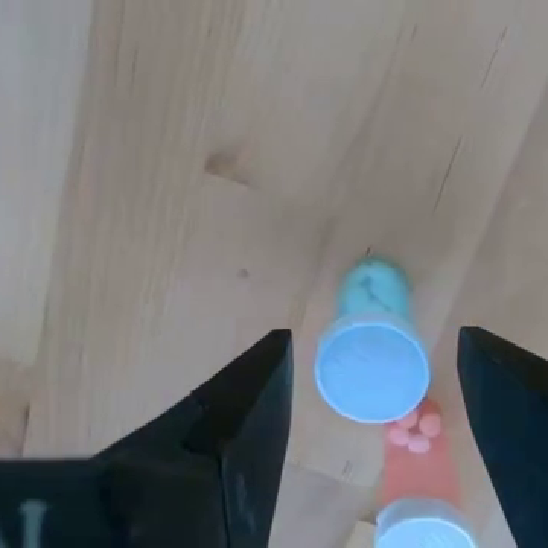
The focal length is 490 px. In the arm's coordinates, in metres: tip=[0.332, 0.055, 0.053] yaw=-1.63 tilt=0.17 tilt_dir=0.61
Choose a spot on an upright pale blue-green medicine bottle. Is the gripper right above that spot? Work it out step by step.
Upright pale blue-green medicine bottle: pixel (370, 363)
Where the gripper would land: (378, 354)
Offset right in the image ≈ -0.002 m
Offset up in the image ≈ -0.002 m
Image right, in the arm's axes = (cos(yaw), sin(yaw)) = (cos(-1.63), sin(-1.63)) = (-0.059, -0.998)
Image up, in the arm's axes = (-sin(yaw), cos(yaw)) = (0.998, -0.059)
Move = offset right * image right + offset up * image up = -0.002 * (-0.059, -0.998) + (-0.002) * (0.998, -0.059) = (-0.002, 0.002) m
Goal = tip + move = (0.332, 0.055) + (-0.002, 0.002) = (0.330, 0.057) m
Length of the move = sqrt((-0.002)^2 + 0.002^2) = 0.003 m
Lined up (within 0.02 m)? 0.003 < 0.02, so yes
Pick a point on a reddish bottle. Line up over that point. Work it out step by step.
Reddish bottle: pixel (419, 524)
Where the gripper would land: (378, 354)
Offset right in the image ≈ 0.012 m
Offset up in the image ≈ -0.050 m
Image right, in the arm's axes = (cos(yaw), sin(yaw)) = (cos(-1.63), sin(-1.63)) = (-0.059, -0.998)
Image up, in the arm's axes = (-sin(yaw), cos(yaw)) = (0.998, -0.059)
Move = offset right * image right + offset up * image up = 0.012 * (-0.059, -0.998) + (-0.050) * (0.998, -0.059) = (-0.051, -0.009) m
Goal = tip + move = (0.332, 0.055) + (-0.051, -0.009) = (0.281, 0.046) m
Length of the move = sqrt((-0.051)^2 + (-0.009)^2) = 0.052 m
Already lined up (within 0.02 m)? 0.052 >= 0.02, so no
